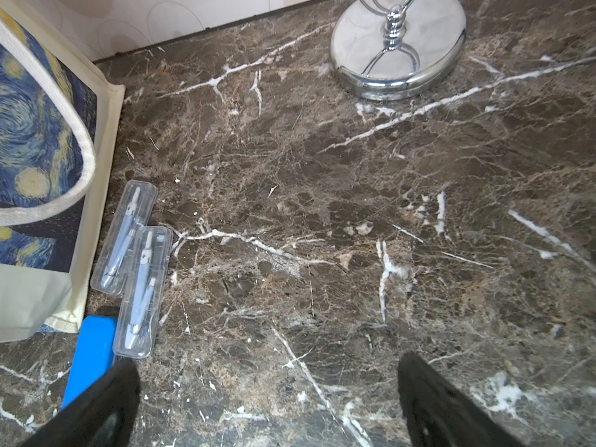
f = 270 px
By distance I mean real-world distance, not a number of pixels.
Q1. So how far is the spot at (x=109, y=50) from the spot at (x=573, y=233)?
A1. Approximately 69.7 centimetres.

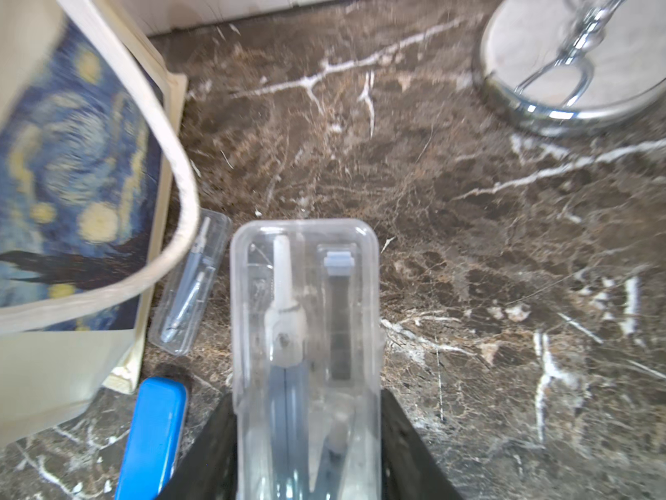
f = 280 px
Q2. So how far is the strap handle at (x=169, y=143) from the spot at (x=440, y=354)?
A2. Approximately 25.2 centimetres.

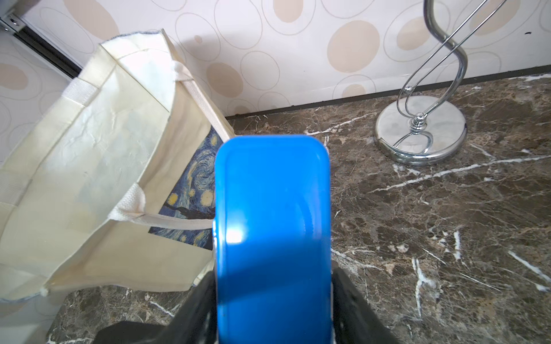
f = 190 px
Q3. So how far is the spot at (x=343, y=332) from the spot at (x=107, y=201)?
A3. Approximately 43.4 centimetres.

